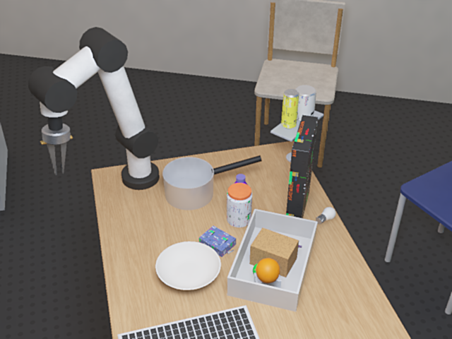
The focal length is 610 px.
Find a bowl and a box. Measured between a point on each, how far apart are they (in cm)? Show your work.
Bowl: pixel (188, 265), depth ≈ 182.6 cm
Box: pixel (301, 167), depth ≈ 181.3 cm
Offset in the image plane ≈ 44.9 cm
Depth offset = 182.6 − 181.3 = 1.3 cm
Total distance = √(offset in the image plane² + depth offset²) = √(44.9² + 1.3²) = 44.9 cm
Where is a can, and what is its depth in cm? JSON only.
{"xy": [306, 101], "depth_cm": 210.7}
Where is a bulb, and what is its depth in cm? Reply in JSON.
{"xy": [325, 215], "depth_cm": 196.4}
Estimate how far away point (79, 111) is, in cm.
405.1
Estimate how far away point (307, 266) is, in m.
1.812
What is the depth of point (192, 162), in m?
2.110
